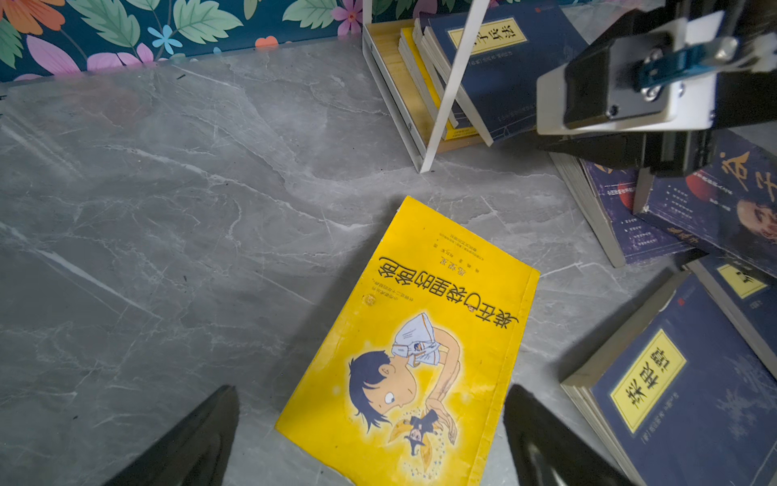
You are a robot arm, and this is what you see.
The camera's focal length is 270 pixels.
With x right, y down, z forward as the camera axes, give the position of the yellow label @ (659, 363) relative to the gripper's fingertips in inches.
(9.5, 1.6, 5.3)
